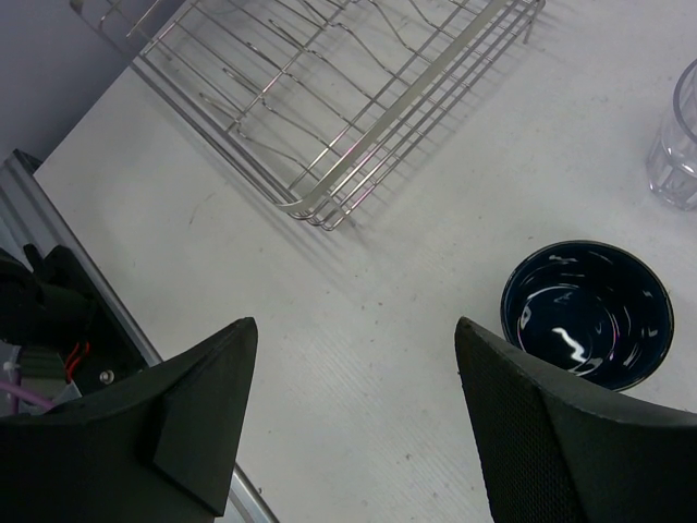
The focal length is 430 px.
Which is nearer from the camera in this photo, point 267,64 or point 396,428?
point 396,428

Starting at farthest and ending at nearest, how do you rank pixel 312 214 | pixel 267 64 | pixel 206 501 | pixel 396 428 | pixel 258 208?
1. pixel 267 64
2. pixel 258 208
3. pixel 312 214
4. pixel 396 428
5. pixel 206 501

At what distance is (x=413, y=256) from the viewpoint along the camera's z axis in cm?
36.9

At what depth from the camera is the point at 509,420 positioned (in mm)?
102

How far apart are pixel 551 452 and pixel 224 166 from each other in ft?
1.467

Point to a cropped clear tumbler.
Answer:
(677,142)

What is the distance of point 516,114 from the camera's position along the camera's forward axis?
37.3cm

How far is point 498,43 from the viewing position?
39.6cm

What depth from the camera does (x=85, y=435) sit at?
0.198 feet

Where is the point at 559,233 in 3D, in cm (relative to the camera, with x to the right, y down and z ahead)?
(15.9, -2.7, 33.6)

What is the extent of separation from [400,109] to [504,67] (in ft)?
0.523

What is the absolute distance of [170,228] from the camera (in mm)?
465

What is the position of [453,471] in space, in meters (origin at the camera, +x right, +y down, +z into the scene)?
(0.071, 0.150, 0.315)

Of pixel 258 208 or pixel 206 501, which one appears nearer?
pixel 206 501

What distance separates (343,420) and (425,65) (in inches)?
13.30

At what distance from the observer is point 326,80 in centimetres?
45.0

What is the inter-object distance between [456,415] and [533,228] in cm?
16.0

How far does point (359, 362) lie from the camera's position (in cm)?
35.9

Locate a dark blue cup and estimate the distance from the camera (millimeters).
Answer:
[585,314], 309 millimeters
